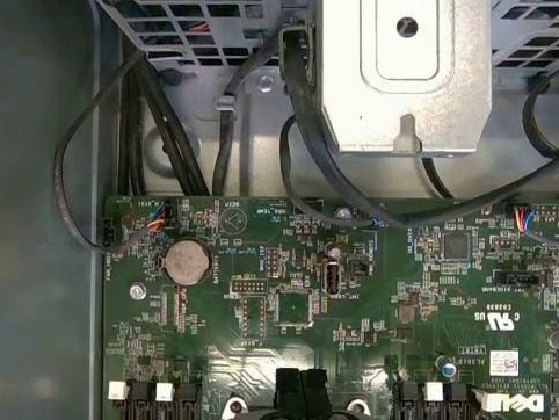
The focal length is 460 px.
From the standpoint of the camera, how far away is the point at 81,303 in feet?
0.645

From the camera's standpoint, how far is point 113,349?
21.2cm

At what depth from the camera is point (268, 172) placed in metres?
0.227

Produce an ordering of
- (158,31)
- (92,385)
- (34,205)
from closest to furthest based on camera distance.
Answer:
(34,205) → (158,31) → (92,385)

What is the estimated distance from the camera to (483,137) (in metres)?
0.226

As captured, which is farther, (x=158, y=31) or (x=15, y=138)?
(x=158, y=31)

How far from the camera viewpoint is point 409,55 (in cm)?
13.1

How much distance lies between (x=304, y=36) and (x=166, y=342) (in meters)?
0.146

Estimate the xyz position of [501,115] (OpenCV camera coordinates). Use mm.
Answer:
(109, -47, 226)

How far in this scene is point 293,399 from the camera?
0.432ft

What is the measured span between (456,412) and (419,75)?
5.94 inches

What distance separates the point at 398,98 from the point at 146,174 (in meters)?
0.142

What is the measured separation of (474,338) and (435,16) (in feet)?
0.478

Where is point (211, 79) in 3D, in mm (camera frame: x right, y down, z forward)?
(-34, -66, 231)

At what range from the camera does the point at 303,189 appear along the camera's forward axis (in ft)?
0.731

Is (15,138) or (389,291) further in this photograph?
(389,291)

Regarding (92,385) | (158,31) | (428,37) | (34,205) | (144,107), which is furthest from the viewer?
(144,107)

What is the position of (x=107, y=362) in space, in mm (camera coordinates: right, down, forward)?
(-80, 71, 212)

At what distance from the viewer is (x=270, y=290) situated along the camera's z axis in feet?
0.696

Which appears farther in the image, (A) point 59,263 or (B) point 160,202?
(B) point 160,202

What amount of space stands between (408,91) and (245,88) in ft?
0.368

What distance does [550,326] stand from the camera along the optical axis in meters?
0.210

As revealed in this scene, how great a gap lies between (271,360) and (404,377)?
0.061 m
